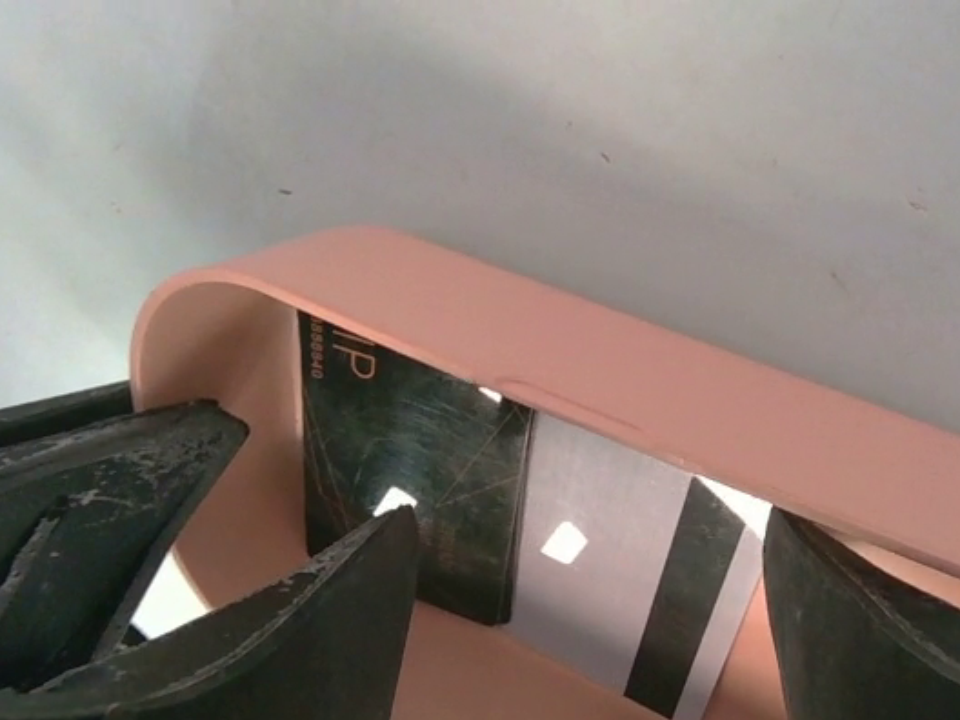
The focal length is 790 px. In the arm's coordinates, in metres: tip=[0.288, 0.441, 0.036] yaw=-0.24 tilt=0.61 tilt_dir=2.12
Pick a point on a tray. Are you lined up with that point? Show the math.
Tray: pixel (691, 419)
Going straight down, the gripper lands at: (625, 483)
Error right in the picture ≈ 0.022 m
Error up in the picture ≈ 0.031 m
Picture right, in the arm's axes = (cos(yaw), sin(yaw)) = (cos(-0.24), sin(-0.24)) = (0.971, -0.238)
Picture up, in the arm's axes = (-sin(yaw), cos(yaw)) = (0.238, 0.971)
Move = error right × picture right + error up × picture up = 0.022 × (0.971, -0.238) + 0.031 × (0.238, 0.971) = (0.029, 0.025) m
New position = tip + move = (0.288, 0.441) + (0.029, 0.025) = (0.317, 0.466) m
Length of the move = √(0.029² + 0.025²) = 0.038 m
Lined up (within 0.02 m)? 0.038 ≥ 0.02, so no
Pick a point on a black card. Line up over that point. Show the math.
Black card: pixel (419, 482)
Going straight down, the gripper lands at: (625, 483)
Error right in the picture ≈ -0.048 m
Error up in the picture ≈ -0.010 m
Picture right, in the arm's axes = (cos(yaw), sin(yaw)) = (cos(-0.24), sin(-0.24)) = (0.971, -0.238)
Picture up, in the arm's axes = (-sin(yaw), cos(yaw)) = (0.238, 0.971)
Move = error right × picture right + error up × picture up = -0.048 × (0.971, -0.238) + (-0.010) × (0.238, 0.971) = (-0.049, 0.002) m
New position = tip + move = (0.288, 0.441) + (-0.049, 0.002) = (0.239, 0.443) m
Length of the move = √((-0.049)² + 0.002²) = 0.049 m
Lined up before the move (within 0.02 m)? 0.049 ≥ 0.02, so no
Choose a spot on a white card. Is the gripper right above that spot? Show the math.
White card: pixel (619, 610)
Going straight down, the gripper lands at: (625, 483)
Error right in the picture ≈ -0.001 m
Error up in the picture ≈ -0.034 m
Picture right, in the arm's axes = (cos(yaw), sin(yaw)) = (cos(-0.24), sin(-0.24)) = (0.971, -0.238)
Picture up, in the arm's axes = (-sin(yaw), cos(yaw)) = (0.238, 0.971)
Move = error right × picture right + error up × picture up = -0.001 × (0.971, -0.238) + (-0.034) × (0.238, 0.971) = (-0.009, -0.033) m
New position = tip + move = (0.288, 0.441) + (-0.009, -0.033) = (0.279, 0.408) m
Length of the move = √((-0.009)² + (-0.033)²) = 0.034 m
Lined up (within 0.02 m)? 0.034 ≥ 0.02, so no
